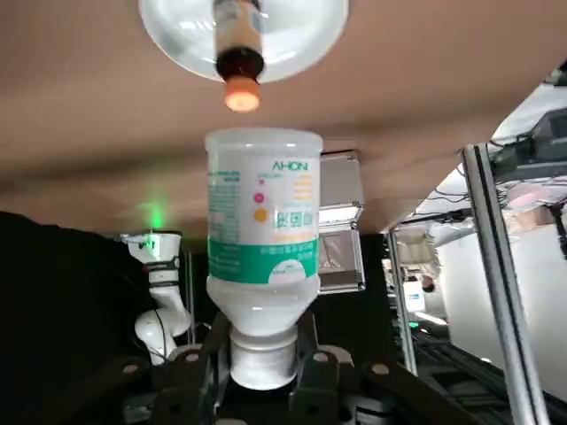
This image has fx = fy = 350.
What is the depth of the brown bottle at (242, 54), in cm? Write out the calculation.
Actual size ≈ 3.7 cm
Edge pixels: (217, 56), (261, 54)
Apparent size = √((261 - 217)² + (56 - 54)²) = 44 px
Distance from the camera = focal length × actual size / apparent size = 350 × 3.7 / 44 = 29.4 cm
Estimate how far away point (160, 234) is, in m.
1.292
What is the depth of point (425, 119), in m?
0.593
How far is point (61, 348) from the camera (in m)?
1.002
